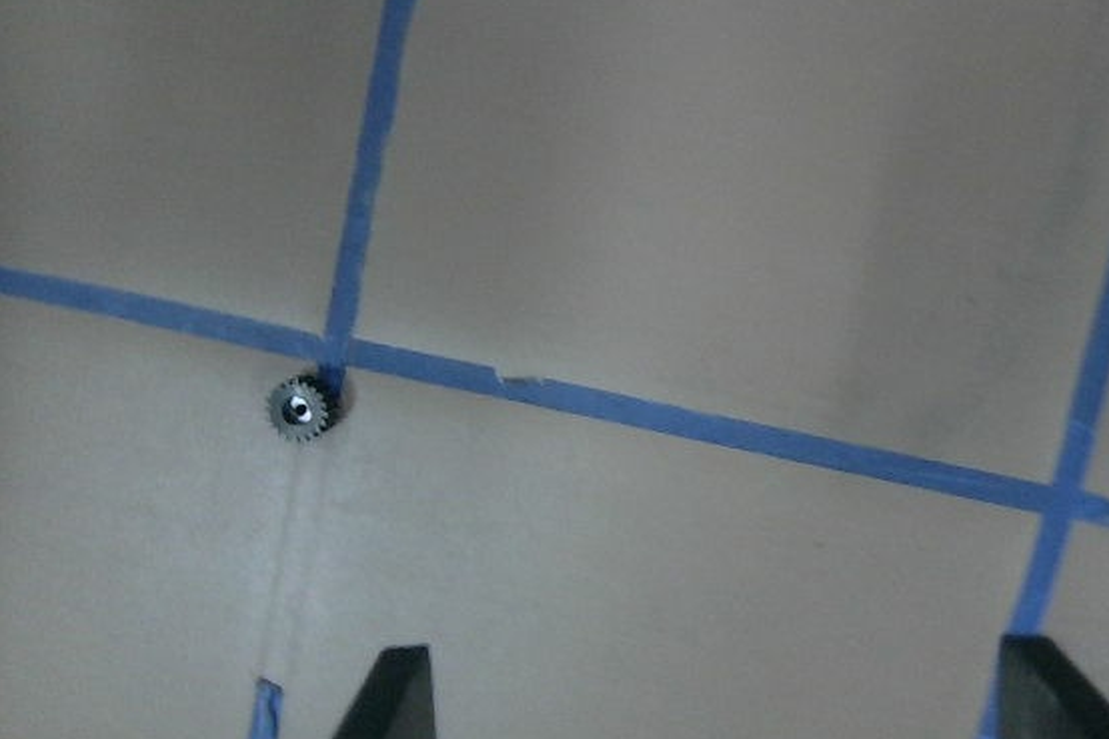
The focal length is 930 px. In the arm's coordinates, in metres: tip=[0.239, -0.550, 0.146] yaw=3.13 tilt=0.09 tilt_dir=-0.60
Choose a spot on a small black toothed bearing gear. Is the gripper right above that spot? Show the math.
Small black toothed bearing gear: pixel (305, 401)
Going straight down, the gripper lands at: (712, 482)
Offset right in the picture ≈ -0.134 m
Offset up in the picture ≈ 0.028 m
Picture right, in the arm's axes = (cos(yaw), sin(yaw)) = (cos(3.13), sin(3.13)) = (-1.000, 0.012)
Picture up, in the arm's axes = (-sin(yaw), cos(yaw)) = (-0.012, -1.000)
Move = offset right · picture right + offset up · picture up = -0.134 · (-1.000, 0.012) + 0.028 · (-0.012, -1.000) = (0.134, -0.030) m
Goal = tip + move = (0.239, -0.550) + (0.134, -0.030) = (0.373, -0.580) m
Length of the move = √(0.134² + (-0.030)²) = 0.137 m
Lined up (within 0.02 m)? 0.137 ≥ 0.02, so no
